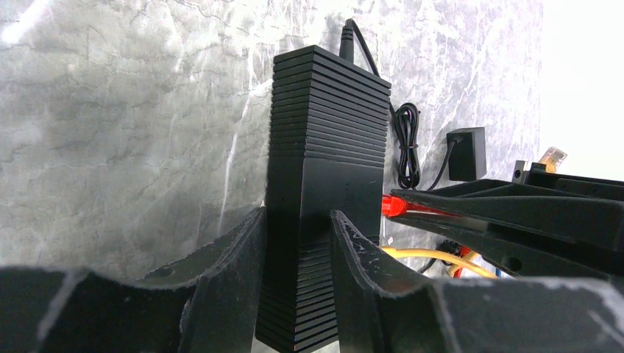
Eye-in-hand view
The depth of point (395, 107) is twenty-four centimetres.
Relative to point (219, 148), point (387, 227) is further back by ten centimetres.
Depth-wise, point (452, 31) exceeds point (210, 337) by twenty-five centimetres.
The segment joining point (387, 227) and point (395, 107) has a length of nine centimetres.
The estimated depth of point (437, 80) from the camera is twenty-nine centimetres.
